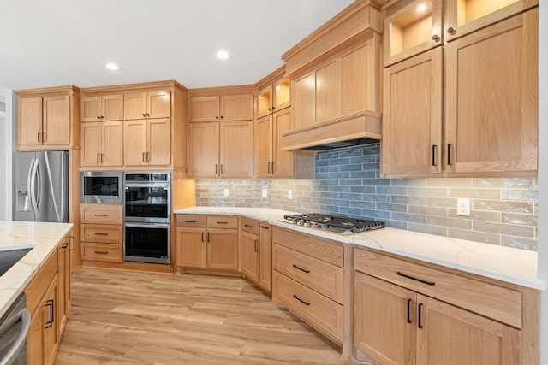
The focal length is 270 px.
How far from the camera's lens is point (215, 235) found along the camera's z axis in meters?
3.56

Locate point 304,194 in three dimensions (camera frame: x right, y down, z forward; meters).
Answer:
(0.38, 0.15, 3.38)

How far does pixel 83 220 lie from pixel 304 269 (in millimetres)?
3338

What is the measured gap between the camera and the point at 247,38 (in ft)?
8.44

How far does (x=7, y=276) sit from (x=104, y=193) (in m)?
3.02

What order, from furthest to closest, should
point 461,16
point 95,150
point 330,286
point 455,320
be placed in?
point 95,150
point 330,286
point 461,16
point 455,320

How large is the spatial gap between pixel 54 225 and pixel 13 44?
1.86m

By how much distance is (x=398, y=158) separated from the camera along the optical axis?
76.2 inches

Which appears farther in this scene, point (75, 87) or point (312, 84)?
point (75, 87)

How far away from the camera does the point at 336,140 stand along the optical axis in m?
2.24

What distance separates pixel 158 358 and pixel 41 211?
318 cm

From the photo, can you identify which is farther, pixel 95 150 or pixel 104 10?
pixel 95 150

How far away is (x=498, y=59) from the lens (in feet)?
4.75

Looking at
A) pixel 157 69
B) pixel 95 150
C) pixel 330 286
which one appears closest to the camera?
pixel 330 286

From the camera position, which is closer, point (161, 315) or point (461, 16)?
point (461, 16)

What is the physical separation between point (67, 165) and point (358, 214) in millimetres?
3935

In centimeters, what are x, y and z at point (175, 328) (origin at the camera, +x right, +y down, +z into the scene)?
(-85, 126, 236)

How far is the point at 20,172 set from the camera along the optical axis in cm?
389

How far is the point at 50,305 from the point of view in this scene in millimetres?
1627

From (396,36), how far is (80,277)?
4.43 meters

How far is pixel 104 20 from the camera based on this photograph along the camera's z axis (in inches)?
89.4

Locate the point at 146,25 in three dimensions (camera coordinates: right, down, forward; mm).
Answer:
(-1089, -1350, 2340)

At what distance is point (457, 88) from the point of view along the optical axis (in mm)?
1610
